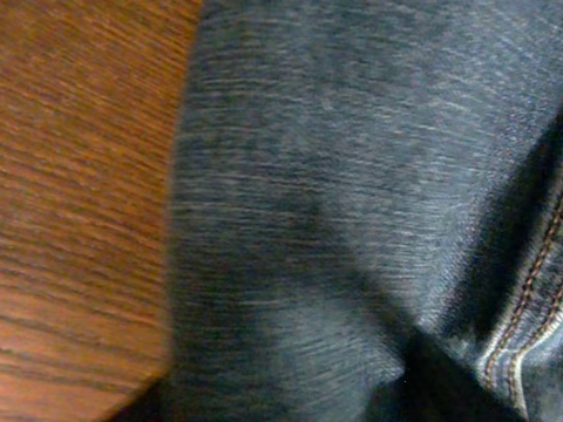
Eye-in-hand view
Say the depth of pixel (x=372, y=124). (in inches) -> about 3.5 inches
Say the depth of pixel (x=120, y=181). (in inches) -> about 3.7 inches
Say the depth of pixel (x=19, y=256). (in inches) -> about 3.5 inches
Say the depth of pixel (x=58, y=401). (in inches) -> about 3.8 inches
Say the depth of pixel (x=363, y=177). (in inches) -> about 3.6 inches
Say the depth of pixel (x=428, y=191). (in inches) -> about 3.9 inches
